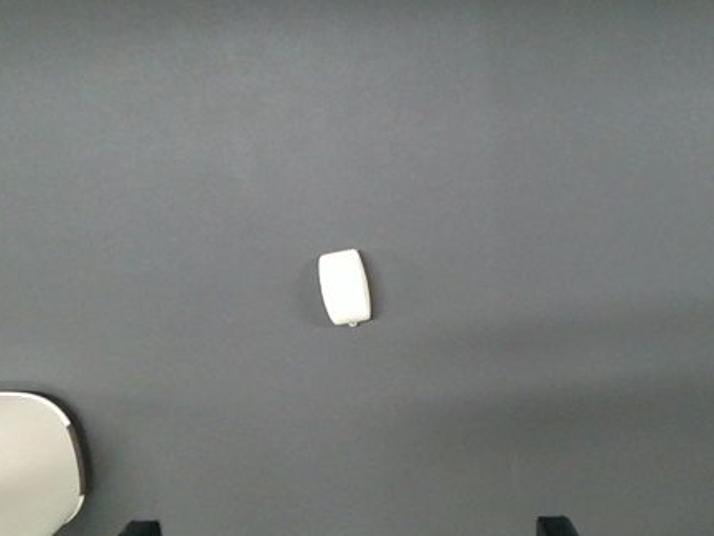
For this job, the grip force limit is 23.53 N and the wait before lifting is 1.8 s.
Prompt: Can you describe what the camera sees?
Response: A small white object with rounded corners lies near the middle of a plain dark grey surface. Part of a larger pale object with a curved edge shows in the lower left corner. Two dark tips, probably the gripper's fingers, are just visible along the bottom edge.

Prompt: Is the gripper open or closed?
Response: It looks open.

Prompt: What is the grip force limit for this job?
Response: The grip force limit is 23.53 N.

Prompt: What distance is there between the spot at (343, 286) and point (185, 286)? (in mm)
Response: 143 millimetres

